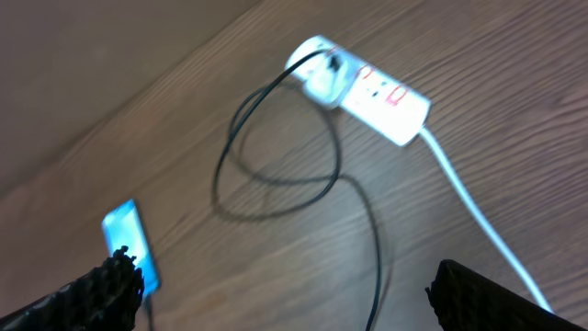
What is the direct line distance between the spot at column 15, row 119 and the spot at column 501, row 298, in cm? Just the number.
67.3

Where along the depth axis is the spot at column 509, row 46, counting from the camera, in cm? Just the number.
36.7

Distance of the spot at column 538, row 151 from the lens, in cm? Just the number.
34.0

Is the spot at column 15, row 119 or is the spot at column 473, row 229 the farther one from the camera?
spot at column 15, row 119

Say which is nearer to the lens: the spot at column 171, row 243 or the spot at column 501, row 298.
spot at column 501, row 298

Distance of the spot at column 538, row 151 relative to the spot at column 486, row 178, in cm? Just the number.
6.3

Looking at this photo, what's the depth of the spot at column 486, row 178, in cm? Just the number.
35.3

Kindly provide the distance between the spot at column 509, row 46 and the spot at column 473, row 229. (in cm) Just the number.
23.1

